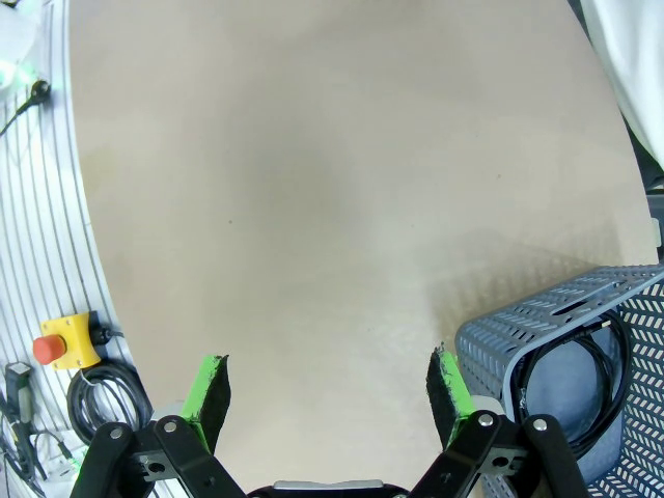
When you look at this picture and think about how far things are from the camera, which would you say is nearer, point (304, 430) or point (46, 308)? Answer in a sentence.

It looks like point (304, 430) is nearer.

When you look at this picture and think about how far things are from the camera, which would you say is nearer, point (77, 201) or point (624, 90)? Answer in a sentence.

It looks like point (624, 90) is nearer.

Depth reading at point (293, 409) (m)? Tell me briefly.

Somewhere near 0.333 metres.

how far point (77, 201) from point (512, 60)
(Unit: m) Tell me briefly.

0.594 metres

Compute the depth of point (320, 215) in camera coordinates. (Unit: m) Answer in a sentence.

It's 0.328 metres away.

